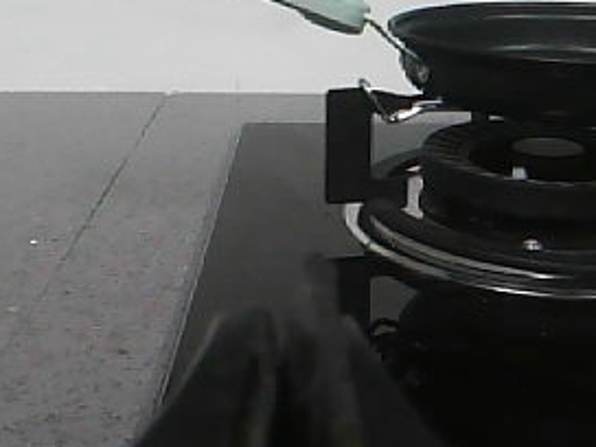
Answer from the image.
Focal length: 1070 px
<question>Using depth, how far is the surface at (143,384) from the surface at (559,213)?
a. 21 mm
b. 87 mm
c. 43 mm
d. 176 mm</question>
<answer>d</answer>
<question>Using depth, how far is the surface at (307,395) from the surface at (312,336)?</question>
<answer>9 mm</answer>
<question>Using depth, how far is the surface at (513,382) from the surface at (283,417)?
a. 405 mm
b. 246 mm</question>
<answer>b</answer>
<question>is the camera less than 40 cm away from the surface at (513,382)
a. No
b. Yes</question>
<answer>b</answer>
